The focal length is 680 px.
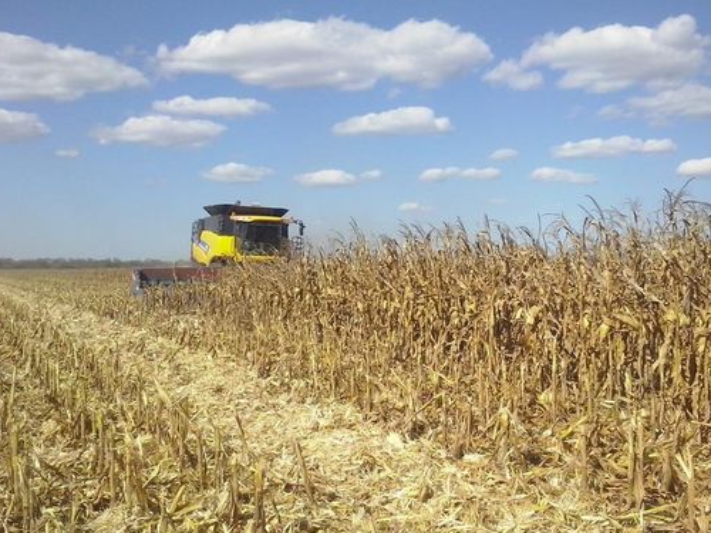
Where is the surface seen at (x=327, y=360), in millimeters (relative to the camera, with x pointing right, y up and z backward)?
(-346, -1167, -8501)

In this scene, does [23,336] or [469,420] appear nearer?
[469,420]

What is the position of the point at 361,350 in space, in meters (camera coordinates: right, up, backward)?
(0.08, -1.07, -8.73)

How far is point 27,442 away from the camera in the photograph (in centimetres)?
573

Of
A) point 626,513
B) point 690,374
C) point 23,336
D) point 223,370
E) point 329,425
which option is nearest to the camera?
point 626,513

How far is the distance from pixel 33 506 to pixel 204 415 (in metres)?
3.05

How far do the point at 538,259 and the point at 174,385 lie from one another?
5.16 metres

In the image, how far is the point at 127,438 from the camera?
5256 millimetres

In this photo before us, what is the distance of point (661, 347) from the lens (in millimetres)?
5338

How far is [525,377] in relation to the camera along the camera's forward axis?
6.59 meters

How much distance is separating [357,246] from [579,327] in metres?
4.55

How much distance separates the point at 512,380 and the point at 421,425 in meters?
0.98

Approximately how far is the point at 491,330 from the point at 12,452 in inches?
169

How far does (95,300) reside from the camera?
1971cm

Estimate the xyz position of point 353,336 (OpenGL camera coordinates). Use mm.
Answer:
(-30, -919, -9019)

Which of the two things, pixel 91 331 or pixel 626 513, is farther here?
pixel 91 331

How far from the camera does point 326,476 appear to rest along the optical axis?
550cm

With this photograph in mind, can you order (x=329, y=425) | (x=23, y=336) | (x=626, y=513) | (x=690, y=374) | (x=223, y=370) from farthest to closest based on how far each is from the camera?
(x=23, y=336) → (x=223, y=370) → (x=329, y=425) → (x=690, y=374) → (x=626, y=513)

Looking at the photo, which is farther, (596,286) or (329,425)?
(329,425)

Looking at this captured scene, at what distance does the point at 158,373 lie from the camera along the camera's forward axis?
9953 millimetres

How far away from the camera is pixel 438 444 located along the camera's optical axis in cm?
610

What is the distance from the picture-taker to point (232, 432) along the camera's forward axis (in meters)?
6.87

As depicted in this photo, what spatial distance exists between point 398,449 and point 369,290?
3485mm
